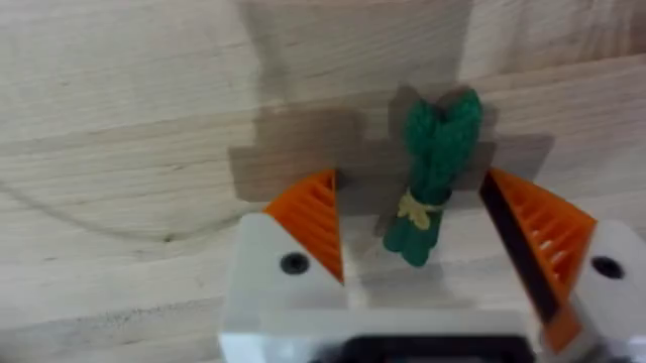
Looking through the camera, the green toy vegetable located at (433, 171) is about 0.187 m away.
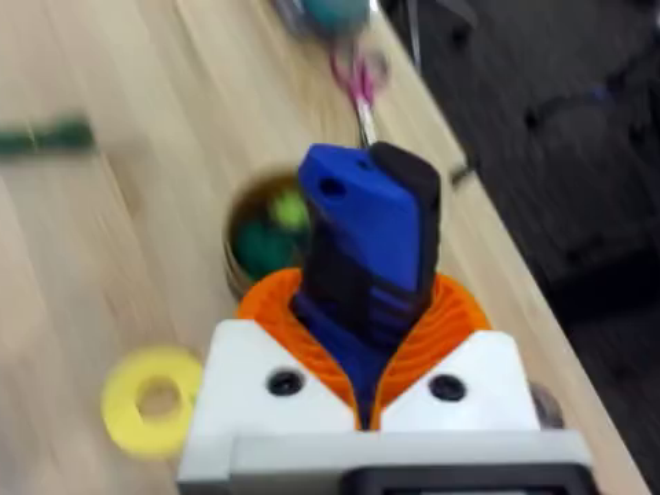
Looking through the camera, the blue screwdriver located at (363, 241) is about 0.144 m away.
